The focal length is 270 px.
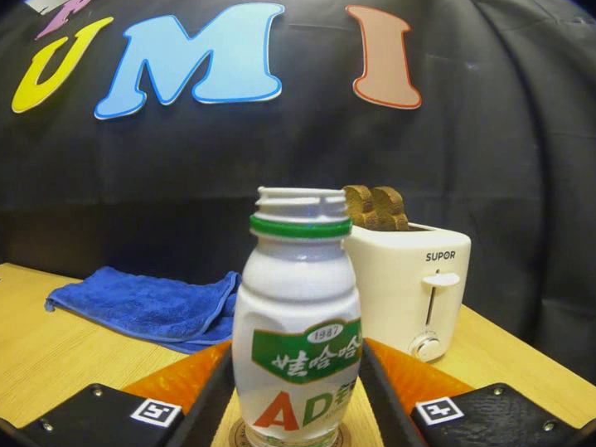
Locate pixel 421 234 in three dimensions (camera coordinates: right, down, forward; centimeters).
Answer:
(11.6, 1.1, 23.1)

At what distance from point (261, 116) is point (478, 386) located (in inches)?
19.79

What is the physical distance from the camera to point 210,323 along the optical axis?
0.997 ft

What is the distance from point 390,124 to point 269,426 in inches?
19.39

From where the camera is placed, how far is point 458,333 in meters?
0.295

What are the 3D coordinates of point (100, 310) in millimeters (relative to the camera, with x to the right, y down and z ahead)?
(-277, 136, 277)

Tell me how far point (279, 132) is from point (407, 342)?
0.366 meters

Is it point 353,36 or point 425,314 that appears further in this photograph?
point 353,36

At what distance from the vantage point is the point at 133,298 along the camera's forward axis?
31.9 cm

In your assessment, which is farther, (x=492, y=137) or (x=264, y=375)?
(x=492, y=137)

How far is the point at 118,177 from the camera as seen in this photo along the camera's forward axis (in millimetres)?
374

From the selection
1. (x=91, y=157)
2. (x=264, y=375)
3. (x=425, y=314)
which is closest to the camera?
(x=264, y=375)

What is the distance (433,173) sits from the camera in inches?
17.54

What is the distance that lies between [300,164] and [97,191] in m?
0.369

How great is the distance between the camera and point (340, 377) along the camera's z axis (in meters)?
0.098

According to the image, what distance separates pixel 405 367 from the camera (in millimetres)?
101

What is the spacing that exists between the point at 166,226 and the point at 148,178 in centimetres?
9.6

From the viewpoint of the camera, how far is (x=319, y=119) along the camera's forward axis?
15.80 inches

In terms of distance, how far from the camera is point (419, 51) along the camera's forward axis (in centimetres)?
41.3

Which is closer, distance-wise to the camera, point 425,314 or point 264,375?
point 264,375

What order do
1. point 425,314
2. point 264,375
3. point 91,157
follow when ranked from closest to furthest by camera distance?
point 264,375 → point 425,314 → point 91,157

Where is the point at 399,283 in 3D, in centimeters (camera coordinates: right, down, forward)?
(8.7, 5.7, 20.8)

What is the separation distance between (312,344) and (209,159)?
14.56 inches
